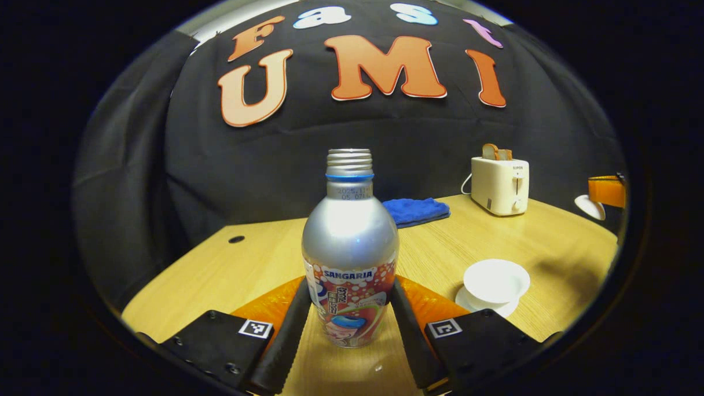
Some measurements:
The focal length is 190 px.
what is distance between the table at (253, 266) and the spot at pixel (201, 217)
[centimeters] Around 48.0cm, point to point.
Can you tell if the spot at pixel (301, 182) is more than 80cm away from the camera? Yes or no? no
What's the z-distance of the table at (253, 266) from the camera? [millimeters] Maybe 332mm.
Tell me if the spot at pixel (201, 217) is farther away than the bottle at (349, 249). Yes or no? yes
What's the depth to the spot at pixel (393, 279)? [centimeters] It's about 11.4cm away.
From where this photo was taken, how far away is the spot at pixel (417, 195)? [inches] The depth is 24.0in.
